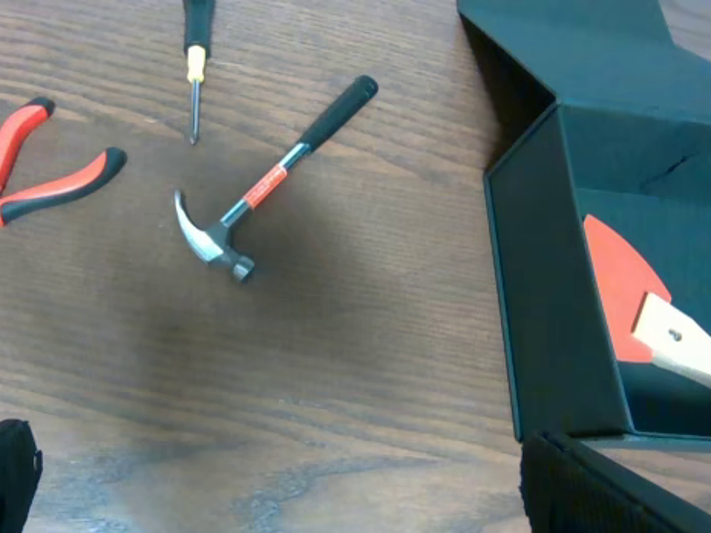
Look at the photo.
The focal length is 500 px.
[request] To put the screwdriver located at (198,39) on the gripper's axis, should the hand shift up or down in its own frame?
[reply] up
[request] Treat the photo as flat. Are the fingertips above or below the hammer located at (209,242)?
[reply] below
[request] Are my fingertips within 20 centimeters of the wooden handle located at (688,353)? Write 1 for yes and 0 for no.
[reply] 0
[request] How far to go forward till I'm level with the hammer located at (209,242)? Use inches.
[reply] 7.7
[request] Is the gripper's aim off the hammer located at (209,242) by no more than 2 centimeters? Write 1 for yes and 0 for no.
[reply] 0
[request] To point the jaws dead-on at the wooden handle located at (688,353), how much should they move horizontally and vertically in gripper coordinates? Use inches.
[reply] right: 9.8 / down: 4.1
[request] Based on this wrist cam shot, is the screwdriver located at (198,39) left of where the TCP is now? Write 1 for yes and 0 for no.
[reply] 1
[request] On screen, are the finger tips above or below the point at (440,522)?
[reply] above
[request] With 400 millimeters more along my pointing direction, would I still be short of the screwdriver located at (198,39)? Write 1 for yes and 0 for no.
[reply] 0
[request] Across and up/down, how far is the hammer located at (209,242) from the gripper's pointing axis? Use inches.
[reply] left: 1.7 / down: 1.5
